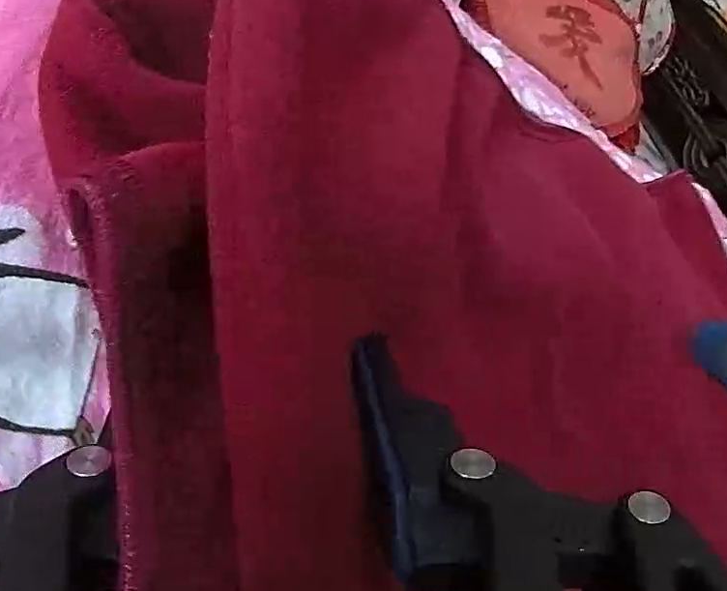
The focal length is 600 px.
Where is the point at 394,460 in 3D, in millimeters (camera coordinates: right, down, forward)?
(5, 25, 87)

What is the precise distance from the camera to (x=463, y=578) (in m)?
0.074

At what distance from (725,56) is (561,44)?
2.074 ft

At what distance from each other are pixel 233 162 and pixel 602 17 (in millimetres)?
928

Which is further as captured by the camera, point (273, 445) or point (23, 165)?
point (23, 165)

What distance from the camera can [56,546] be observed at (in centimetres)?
6.2

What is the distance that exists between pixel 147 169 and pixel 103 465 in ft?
0.144

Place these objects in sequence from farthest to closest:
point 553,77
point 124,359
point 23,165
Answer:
point 553,77, point 23,165, point 124,359

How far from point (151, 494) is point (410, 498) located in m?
0.036

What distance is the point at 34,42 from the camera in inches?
4.10

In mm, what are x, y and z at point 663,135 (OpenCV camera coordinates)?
(694, -333, 1200)

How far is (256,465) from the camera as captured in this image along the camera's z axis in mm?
80

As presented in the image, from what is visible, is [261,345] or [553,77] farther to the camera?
[553,77]

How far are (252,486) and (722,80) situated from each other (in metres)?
1.375

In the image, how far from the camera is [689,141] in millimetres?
1152

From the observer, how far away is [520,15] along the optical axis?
737 millimetres

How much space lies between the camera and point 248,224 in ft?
0.275

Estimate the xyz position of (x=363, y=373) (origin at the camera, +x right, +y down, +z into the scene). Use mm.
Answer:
(0, 13, 102)

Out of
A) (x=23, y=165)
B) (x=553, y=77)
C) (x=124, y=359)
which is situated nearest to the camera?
(x=124, y=359)

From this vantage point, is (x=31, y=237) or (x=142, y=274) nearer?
(x=142, y=274)

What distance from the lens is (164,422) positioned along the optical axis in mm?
80

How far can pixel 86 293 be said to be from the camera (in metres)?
0.114
